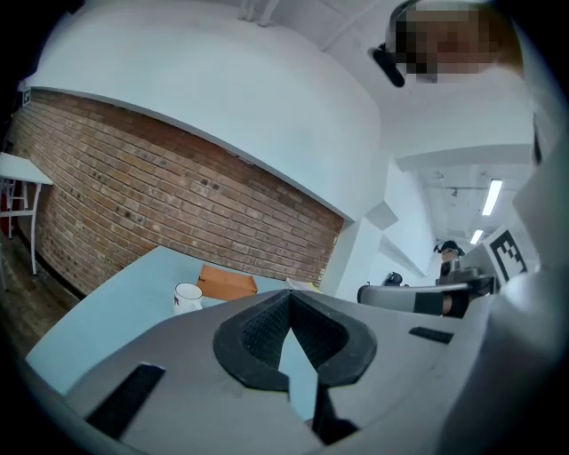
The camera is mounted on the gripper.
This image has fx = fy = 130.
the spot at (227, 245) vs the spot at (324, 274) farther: The spot at (324, 274).
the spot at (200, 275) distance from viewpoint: 41.9 centimetres.
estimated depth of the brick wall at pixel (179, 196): 63.4 centimetres.
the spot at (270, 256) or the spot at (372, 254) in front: The spot at (270, 256).
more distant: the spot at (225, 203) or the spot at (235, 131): The spot at (225, 203).
